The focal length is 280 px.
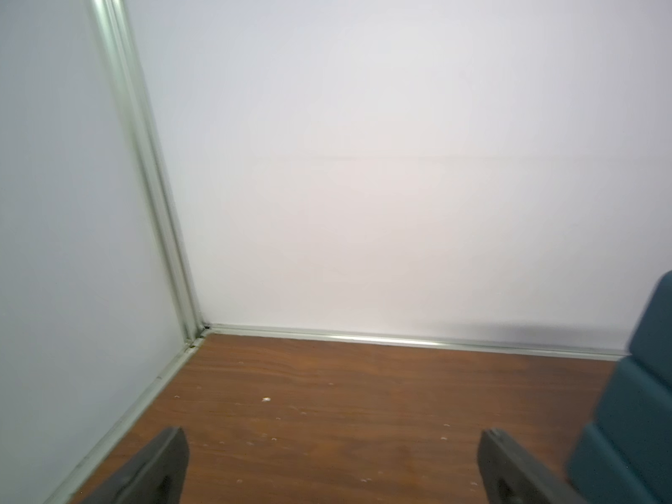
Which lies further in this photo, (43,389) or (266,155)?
(266,155)

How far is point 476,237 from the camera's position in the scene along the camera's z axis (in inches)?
17.86

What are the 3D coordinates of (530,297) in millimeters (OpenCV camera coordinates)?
(328, 72, 471)

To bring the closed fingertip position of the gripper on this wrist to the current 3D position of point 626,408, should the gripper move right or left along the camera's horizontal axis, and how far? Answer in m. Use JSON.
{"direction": "right", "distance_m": 0.236}

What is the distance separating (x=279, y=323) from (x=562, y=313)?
50.5cm

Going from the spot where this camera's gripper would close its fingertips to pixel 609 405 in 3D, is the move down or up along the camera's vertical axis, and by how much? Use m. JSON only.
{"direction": "down", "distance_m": 0.068}

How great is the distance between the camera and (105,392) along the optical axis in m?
0.358

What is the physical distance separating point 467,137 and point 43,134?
504mm

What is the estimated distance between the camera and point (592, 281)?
446 millimetres

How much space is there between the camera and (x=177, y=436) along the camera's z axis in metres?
0.084

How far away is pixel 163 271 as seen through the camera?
47.3 centimetres

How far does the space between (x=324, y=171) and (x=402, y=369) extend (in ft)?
1.027

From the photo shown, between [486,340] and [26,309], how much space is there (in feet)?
2.023

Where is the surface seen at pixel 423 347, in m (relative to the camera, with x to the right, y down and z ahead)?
(0.149, 0.153, 0.469)

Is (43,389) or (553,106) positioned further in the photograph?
(553,106)

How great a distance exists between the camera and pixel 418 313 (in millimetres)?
515

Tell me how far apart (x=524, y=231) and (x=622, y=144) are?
14.9 cm

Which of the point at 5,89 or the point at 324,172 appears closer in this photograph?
the point at 5,89

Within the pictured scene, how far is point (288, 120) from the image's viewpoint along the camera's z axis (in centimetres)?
44.0

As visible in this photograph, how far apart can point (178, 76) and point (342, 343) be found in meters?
0.468

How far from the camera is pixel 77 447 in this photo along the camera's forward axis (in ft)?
1.037

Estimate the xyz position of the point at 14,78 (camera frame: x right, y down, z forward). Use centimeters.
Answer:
(-30.7, -15.5, 28.0)

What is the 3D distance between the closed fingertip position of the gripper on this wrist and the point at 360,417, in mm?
299

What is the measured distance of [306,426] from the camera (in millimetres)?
342

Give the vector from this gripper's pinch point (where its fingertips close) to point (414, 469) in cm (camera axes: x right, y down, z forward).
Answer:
(8.4, 16.5, 20.2)
